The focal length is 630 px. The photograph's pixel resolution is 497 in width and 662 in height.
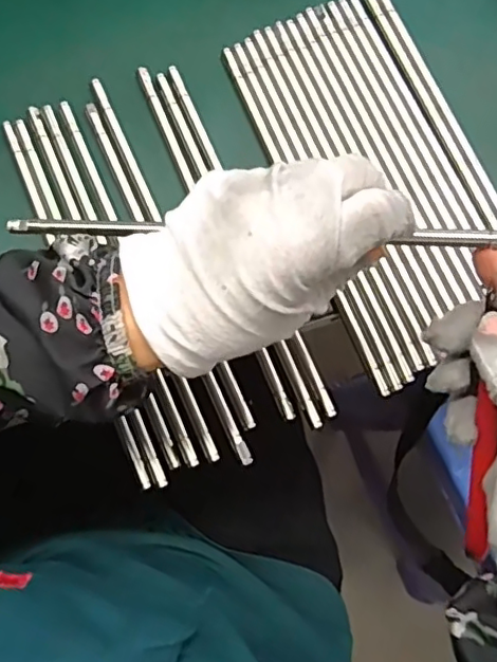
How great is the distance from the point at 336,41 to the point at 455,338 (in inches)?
9.29

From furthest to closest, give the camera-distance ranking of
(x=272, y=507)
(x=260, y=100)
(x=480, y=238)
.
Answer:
(x=272, y=507)
(x=260, y=100)
(x=480, y=238)

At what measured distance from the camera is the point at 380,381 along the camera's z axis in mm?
358

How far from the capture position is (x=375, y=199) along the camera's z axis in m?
0.235

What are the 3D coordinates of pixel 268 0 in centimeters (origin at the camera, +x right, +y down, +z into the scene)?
(1.4, -22.7, 40.7)

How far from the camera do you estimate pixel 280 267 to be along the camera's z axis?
0.233m

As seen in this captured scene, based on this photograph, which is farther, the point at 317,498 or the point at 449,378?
the point at 317,498

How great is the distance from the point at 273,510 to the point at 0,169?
1.062ft

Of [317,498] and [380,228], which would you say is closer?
[380,228]

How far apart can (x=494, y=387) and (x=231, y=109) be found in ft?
0.795

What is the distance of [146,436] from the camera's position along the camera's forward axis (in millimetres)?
351

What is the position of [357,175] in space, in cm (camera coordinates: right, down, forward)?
(4.4, -6.3, 24.7)

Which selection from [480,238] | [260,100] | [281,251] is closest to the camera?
[281,251]

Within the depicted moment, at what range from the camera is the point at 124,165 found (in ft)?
1.273

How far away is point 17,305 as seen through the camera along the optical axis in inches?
9.86

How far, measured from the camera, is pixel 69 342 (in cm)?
24.5

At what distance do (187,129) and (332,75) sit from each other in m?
0.102

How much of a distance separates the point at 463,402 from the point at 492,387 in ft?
0.118

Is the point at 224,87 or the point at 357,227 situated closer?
the point at 357,227

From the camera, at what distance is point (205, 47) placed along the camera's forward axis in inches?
15.78

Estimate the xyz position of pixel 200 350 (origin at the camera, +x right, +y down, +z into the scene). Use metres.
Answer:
(-0.019, 0.007, 0.255)

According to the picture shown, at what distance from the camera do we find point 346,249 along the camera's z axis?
9.27 inches

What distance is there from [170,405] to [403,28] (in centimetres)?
29.0
